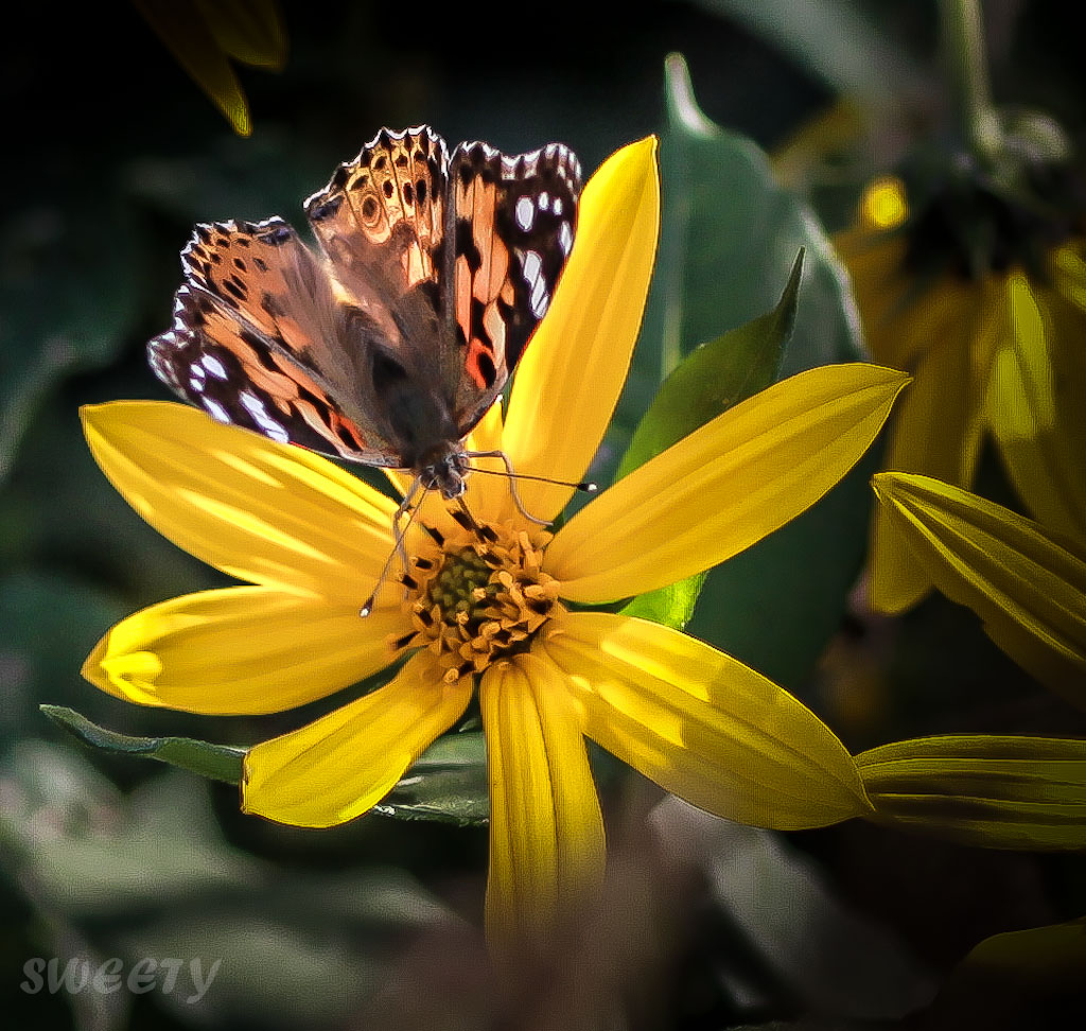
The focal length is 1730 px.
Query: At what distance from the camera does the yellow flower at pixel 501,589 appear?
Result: 16.0 cm
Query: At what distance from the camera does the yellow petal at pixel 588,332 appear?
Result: 15.6 cm
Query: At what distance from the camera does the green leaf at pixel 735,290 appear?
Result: 17.6 cm
